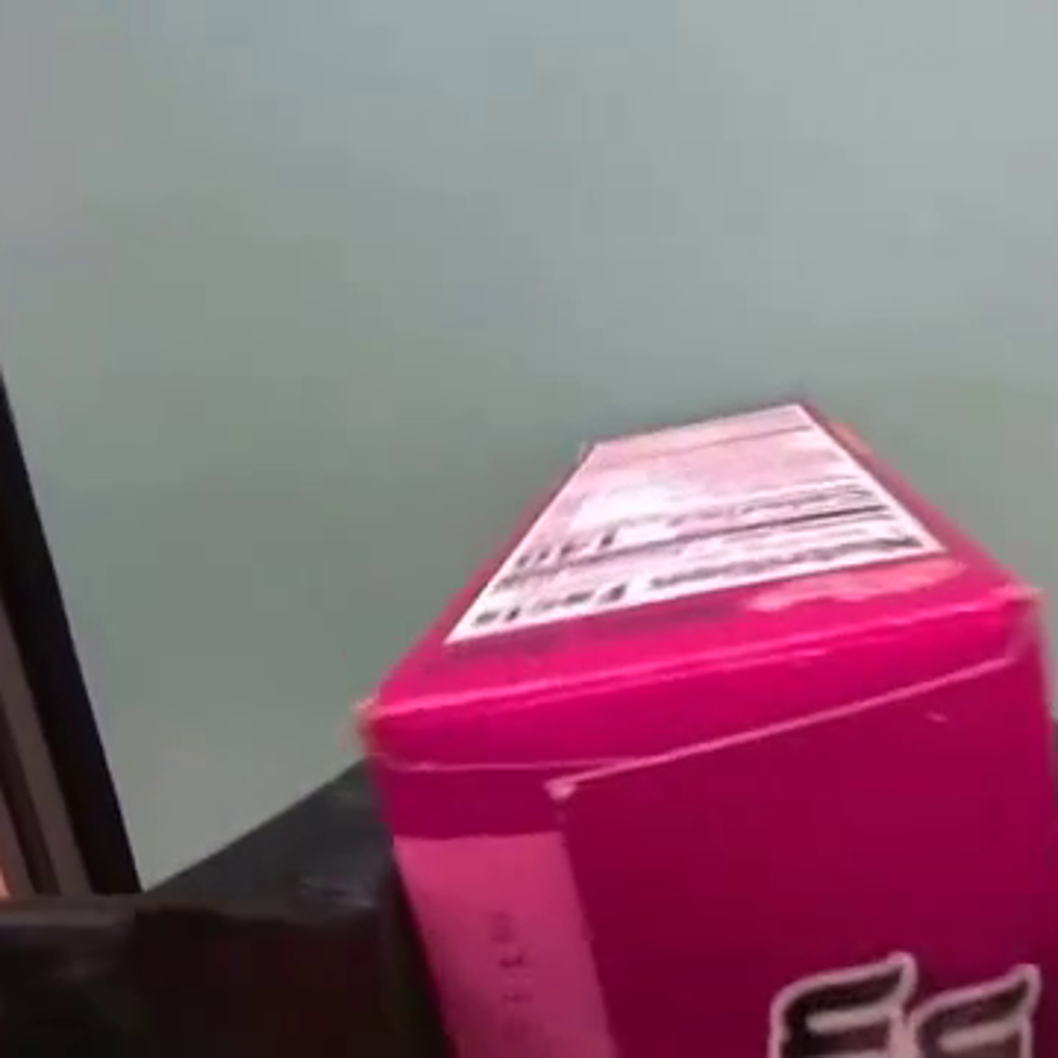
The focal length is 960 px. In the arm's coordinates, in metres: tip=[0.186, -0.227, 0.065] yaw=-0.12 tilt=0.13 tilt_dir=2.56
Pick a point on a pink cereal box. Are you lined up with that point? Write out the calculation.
Pink cereal box: at (715, 736)
Where the gripper would land: (725, 704)
Offset right in the image ~ 0.001 m
Offset up in the image ~ 0.022 m, ignoring height (the point only appears below the landing spot because of the viewpoint)
Image right, in the arm's axes = (cos(yaw), sin(yaw)) = (cos(-0.12), sin(-0.12)) = (0.993, -0.120)
Image up, in the arm's axes = (-sin(yaw), cos(yaw)) = (0.120, 0.993)
Move = offset right * image right + offset up * image up = 0.001 * (0.993, -0.120) + 0.022 * (0.120, 0.993) = (0.004, 0.022) m
Target = tip + move = (0.186, -0.227) + (0.004, 0.022) = (0.190, -0.205) m
Distance to move = sqrt(0.004**2 + 0.022**2) = 0.022 m
Lined up (within 0.02 m)? 0.022 >= 0.02, so no
